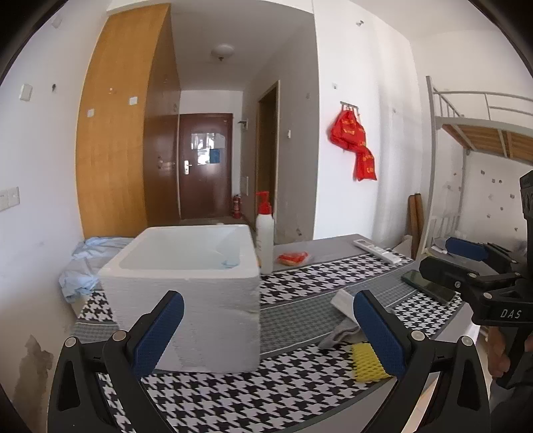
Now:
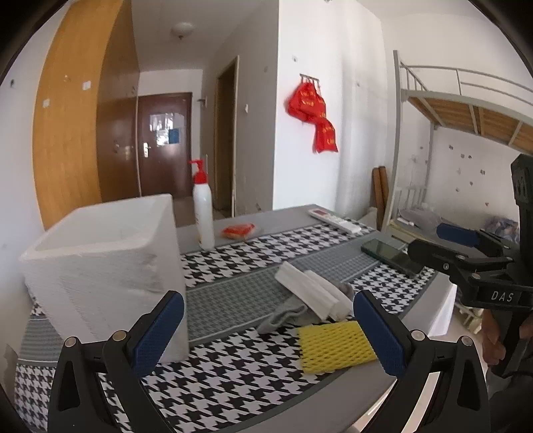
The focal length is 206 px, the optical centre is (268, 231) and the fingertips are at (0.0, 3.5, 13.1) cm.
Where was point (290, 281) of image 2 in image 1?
[345, 305]
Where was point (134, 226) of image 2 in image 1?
[219, 253]
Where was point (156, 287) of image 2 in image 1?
[255, 309]
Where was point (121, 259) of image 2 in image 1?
[230, 286]
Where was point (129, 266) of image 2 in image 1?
[236, 291]
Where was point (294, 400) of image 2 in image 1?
[348, 403]
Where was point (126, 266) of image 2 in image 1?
[234, 292]
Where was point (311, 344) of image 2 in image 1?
[363, 357]
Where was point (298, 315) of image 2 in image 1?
[352, 334]
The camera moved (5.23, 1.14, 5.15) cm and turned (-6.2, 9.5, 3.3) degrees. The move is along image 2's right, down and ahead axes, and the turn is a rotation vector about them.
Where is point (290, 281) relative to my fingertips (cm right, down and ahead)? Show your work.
Match in image 1: (345, 305)
Lens distortion: too large to triangulate
Depth: about 31.6 cm
Right of the camera: about 3.6 cm
Down from the camera: about 7.8 cm
From the fingertips = (right, down, depth) - fingertips = (3.6, 7.8, 31.6) - (0.0, 3.5, 13.1) = (3.6, 4.3, 18.5) cm
Between the fingers? no
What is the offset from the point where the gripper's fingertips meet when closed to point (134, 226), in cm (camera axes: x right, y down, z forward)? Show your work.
Match in image 1: (219, 253)
Lens distortion: too large to triangulate
Depth: about 25.9 cm
Right of the camera: about -19.9 cm
Down from the camera: about -0.8 cm
From the fingertips = (right, down, depth) - fingertips = (-19.9, -0.8, 25.9) - (0.0, 3.5, 13.1) = (-19.9, -4.3, 12.8) cm
Between the fingers? no
